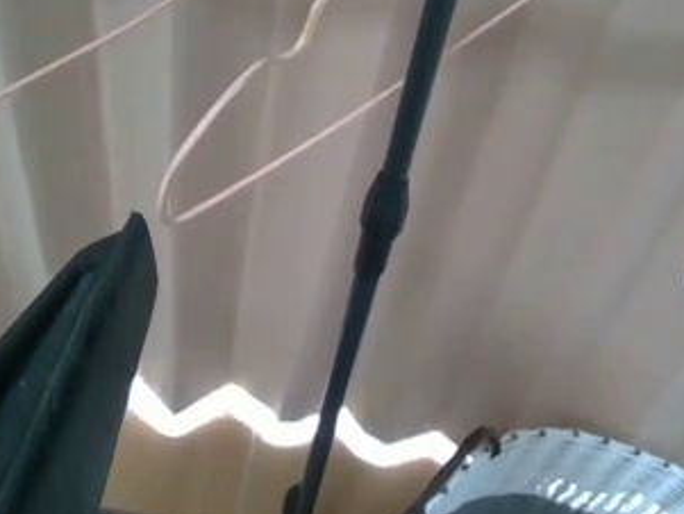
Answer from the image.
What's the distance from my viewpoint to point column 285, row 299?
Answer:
In this image, the depth of point column 285, row 299 is roughly 112.2 cm.
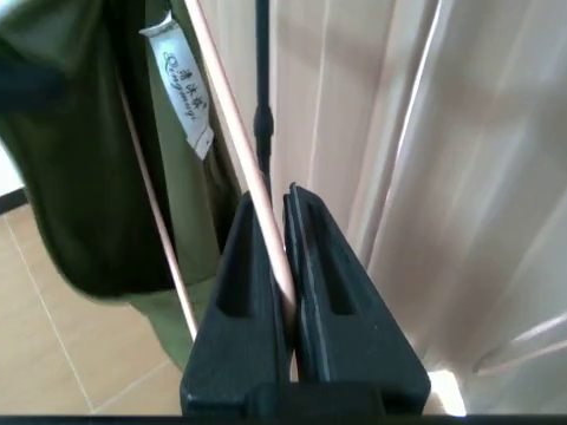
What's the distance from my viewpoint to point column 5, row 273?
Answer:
In this image, the depth of point column 5, row 273 is roughly 131.8 cm.
